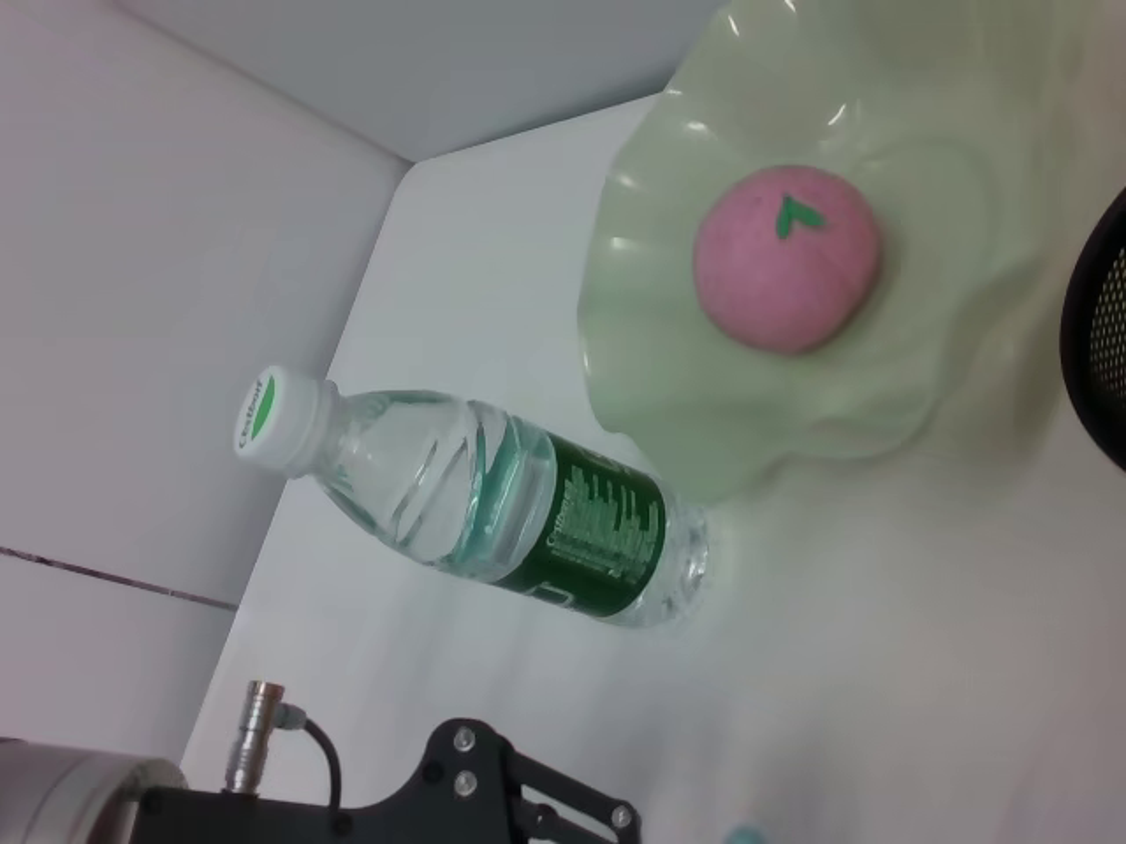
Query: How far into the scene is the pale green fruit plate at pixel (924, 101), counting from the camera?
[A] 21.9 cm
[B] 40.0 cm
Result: B
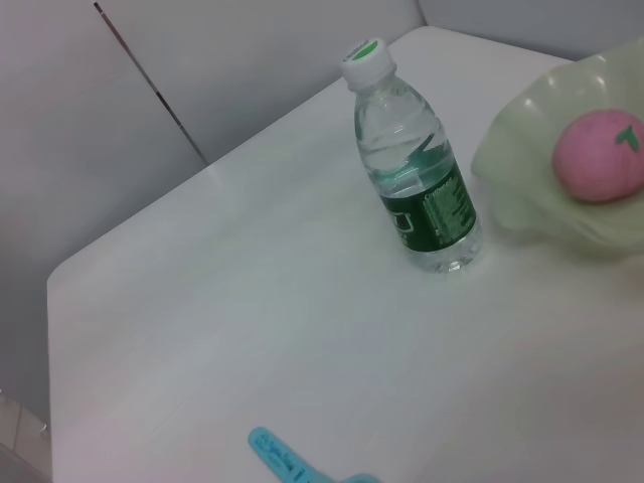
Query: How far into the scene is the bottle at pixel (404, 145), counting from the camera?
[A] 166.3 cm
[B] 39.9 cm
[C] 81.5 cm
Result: B
